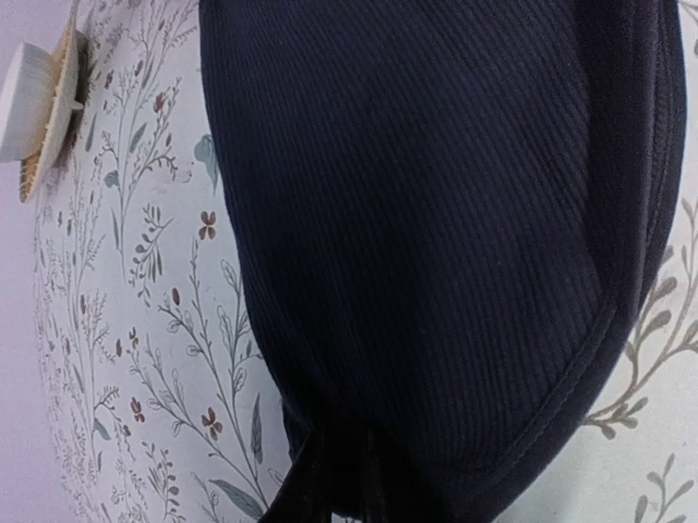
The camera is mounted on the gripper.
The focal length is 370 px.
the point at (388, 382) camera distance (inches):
4
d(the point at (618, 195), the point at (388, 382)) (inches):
3
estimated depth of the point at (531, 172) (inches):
3
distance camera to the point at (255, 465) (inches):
5
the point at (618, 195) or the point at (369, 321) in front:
point at (618, 195)
